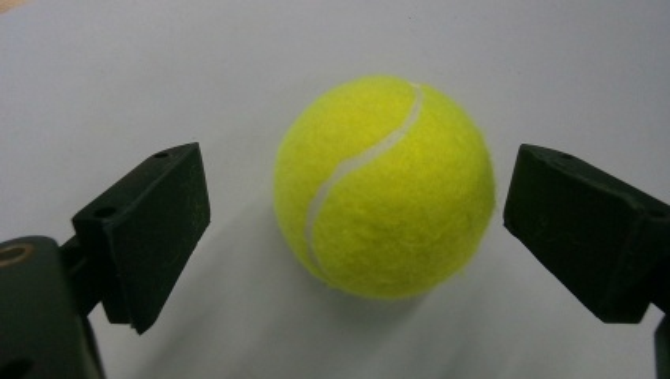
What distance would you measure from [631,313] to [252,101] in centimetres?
14.0

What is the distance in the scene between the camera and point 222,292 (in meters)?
0.120

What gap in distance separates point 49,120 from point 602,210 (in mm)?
181

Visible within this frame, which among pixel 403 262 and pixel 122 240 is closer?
pixel 122 240

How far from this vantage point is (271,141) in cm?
14.4

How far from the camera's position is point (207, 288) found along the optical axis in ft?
0.395

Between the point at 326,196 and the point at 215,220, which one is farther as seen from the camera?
the point at 215,220

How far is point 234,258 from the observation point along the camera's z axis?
12.5 cm

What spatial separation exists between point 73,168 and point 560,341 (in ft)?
0.651

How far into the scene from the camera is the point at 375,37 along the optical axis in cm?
17.0

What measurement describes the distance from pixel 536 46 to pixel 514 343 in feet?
0.506

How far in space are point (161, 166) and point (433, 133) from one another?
0.065m

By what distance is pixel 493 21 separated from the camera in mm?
187

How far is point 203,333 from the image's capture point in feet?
0.377

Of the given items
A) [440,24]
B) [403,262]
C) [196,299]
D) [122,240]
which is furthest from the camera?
[440,24]

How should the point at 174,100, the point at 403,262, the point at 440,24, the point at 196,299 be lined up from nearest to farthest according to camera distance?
the point at 403,262
the point at 196,299
the point at 174,100
the point at 440,24

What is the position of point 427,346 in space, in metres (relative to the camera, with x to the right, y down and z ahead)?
(0.034, 0.057, 0.123)

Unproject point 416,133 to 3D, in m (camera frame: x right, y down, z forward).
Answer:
(0.020, -0.013, 0.082)

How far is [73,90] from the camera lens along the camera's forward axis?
139 mm

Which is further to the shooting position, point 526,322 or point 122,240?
point 526,322

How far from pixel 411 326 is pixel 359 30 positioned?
138 millimetres

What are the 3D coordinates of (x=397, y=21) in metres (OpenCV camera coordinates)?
(0.033, -0.087, 0.176)

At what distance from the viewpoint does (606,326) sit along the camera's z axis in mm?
137
